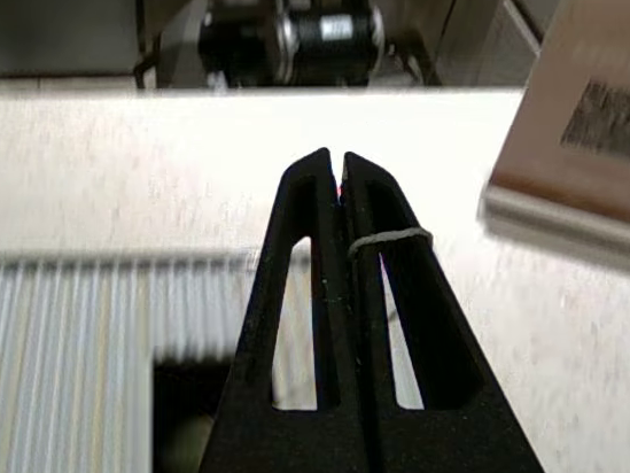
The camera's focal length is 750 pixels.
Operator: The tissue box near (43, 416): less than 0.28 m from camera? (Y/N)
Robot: Y
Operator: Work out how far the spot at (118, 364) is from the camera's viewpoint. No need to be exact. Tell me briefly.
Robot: The depth of the spot at (118, 364) is 0.19 m.
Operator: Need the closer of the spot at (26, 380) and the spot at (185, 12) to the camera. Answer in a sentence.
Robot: In this photo, of the spot at (26, 380) and the spot at (185, 12), the one closer to the camera is the spot at (26, 380).
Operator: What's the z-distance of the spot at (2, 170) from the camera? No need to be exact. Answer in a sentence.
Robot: By my estimate, the spot at (2, 170) is 0.42 m from the camera.
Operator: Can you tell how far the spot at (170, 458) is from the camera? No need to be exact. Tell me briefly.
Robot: The depth at the spot at (170, 458) is 0.18 m.
